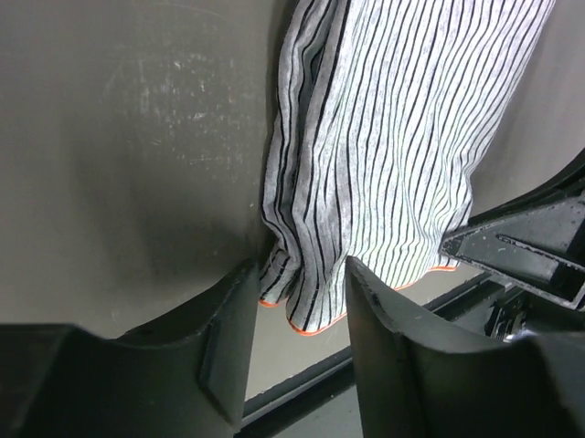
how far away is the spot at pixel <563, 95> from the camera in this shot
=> 11.7 inches
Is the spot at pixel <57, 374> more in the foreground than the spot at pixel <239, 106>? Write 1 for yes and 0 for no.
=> 1
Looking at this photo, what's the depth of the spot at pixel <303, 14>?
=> 4.7 inches
